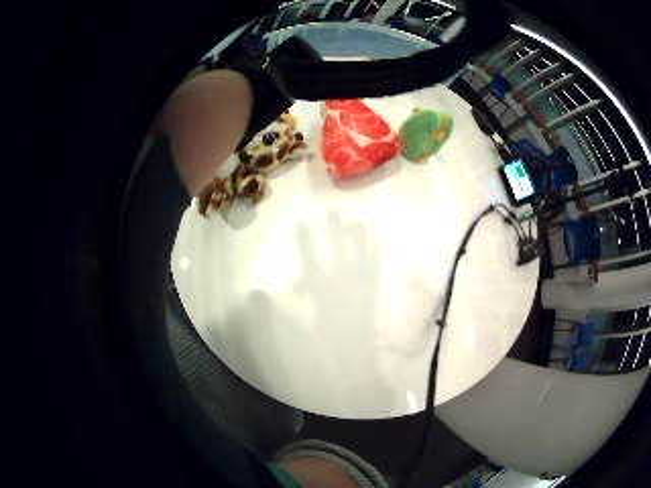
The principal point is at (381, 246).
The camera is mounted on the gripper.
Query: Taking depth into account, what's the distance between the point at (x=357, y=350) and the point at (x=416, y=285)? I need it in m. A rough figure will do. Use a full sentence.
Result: The distance from the point at (x=357, y=350) to the point at (x=416, y=285) is 0.12 metres.
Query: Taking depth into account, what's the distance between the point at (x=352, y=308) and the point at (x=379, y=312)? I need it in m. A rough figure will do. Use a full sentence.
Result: The distance from the point at (x=352, y=308) to the point at (x=379, y=312) is 0.03 metres.
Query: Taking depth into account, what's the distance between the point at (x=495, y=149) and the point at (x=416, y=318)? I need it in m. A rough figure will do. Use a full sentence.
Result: The distance from the point at (x=495, y=149) to the point at (x=416, y=318) is 0.61 metres.
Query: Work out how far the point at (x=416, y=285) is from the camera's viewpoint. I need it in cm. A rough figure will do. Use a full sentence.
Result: The z-distance from the camera to the point at (x=416, y=285) is 23 centimetres.
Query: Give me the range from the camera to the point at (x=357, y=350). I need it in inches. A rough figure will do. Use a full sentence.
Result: The distance between the lens and the point at (x=357, y=350) is 7 inches.
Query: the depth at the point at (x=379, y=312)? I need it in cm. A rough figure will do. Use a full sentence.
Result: The camera is separated from the point at (x=379, y=312) by 21 centimetres.
